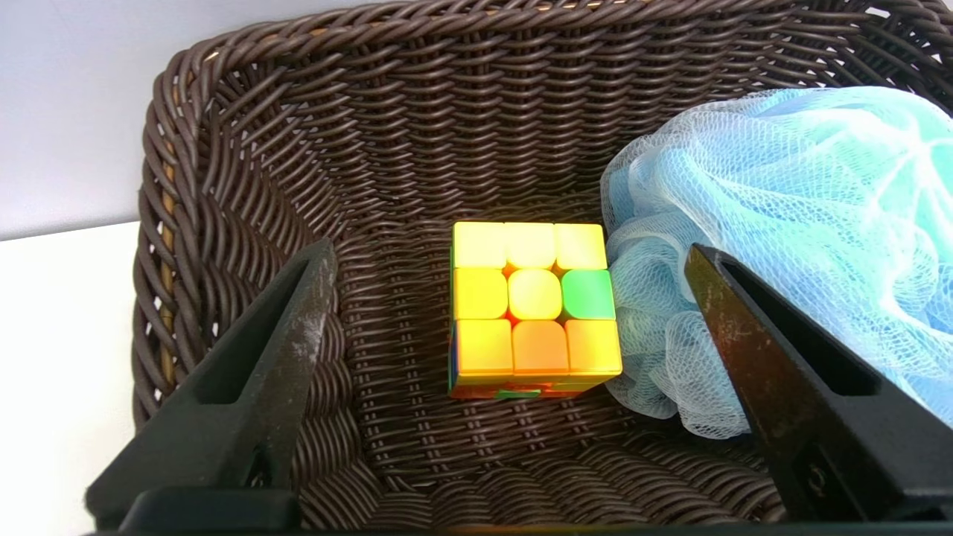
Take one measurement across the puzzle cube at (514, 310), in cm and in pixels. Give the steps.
Actual size ≈ 5.6 cm
Endpoints: (451, 310), (613, 310)
Apparent size = 613 − 451 = 162 px
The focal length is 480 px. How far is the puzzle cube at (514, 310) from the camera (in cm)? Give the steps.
Distance = focal length × actual size / apparent size = 480 × 5.6 / 162 = 16.6 cm
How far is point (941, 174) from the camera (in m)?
0.129
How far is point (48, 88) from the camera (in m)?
0.176
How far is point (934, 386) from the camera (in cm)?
12.6
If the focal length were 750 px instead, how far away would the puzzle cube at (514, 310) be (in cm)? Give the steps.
Distance = focal length × actual size / apparent size = 750 × 5.6 / 162 = 25.9 cm
